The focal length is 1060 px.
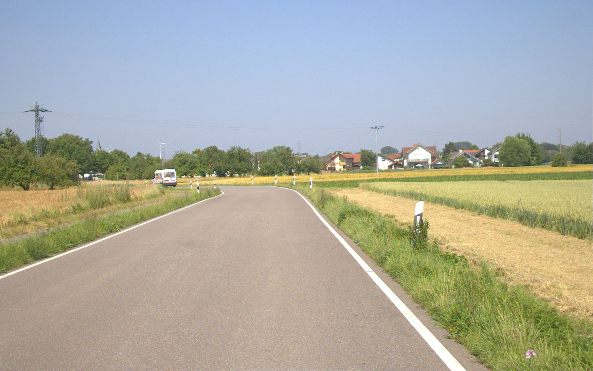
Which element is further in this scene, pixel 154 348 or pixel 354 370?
pixel 154 348

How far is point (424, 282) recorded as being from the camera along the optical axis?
1316 cm

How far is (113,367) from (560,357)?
3360 millimetres

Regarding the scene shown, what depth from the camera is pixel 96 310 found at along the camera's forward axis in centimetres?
1169

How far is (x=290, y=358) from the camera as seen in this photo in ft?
27.9

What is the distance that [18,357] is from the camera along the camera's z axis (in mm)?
8819

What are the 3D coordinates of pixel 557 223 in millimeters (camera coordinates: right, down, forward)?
(7903, 1257, 31837)

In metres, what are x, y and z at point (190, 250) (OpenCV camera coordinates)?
(-1.97, 1.30, 19.99)

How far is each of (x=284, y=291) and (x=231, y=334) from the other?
344cm

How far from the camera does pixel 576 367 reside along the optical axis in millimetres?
7194

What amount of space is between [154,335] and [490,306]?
3.42 m

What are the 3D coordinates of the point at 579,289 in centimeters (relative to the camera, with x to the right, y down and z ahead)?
(427, 161, 1587)

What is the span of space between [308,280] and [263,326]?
14.2 feet

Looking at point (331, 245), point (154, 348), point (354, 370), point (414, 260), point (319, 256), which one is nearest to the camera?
point (354, 370)

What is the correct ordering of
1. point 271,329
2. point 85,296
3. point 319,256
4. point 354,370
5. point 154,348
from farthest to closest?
point 319,256 → point 85,296 → point 271,329 → point 154,348 → point 354,370

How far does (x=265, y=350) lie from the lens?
8.93 meters

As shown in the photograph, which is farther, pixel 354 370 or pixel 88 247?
pixel 88 247

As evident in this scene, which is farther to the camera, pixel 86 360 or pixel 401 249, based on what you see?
pixel 401 249

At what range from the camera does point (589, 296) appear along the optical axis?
1494cm

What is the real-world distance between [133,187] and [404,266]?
51551 millimetres

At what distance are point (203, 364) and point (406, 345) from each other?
75.8 inches

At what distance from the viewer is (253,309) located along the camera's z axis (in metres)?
11.4

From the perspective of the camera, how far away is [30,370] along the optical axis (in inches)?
321
